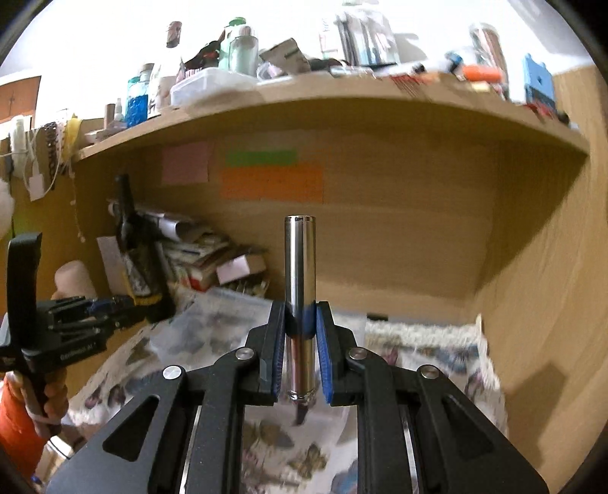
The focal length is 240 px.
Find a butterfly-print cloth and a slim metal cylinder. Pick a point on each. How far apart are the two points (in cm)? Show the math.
Butterfly-print cloth: at (214, 311), depth ~ 41.0 cm
Slim metal cylinder: at (300, 261), depth ~ 11.2 cm
Difference in the image plane ~ 19.1 cm
Depth difference = 41.0 - 11.2 = 29.8 cm
Distance = sqrt(difference in the image plane**2 + depth difference**2) = sqrt(19.1**2 + 29.8**2) = 35.4 cm
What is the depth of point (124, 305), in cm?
20.2
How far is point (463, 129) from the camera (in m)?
0.199
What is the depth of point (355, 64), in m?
0.250
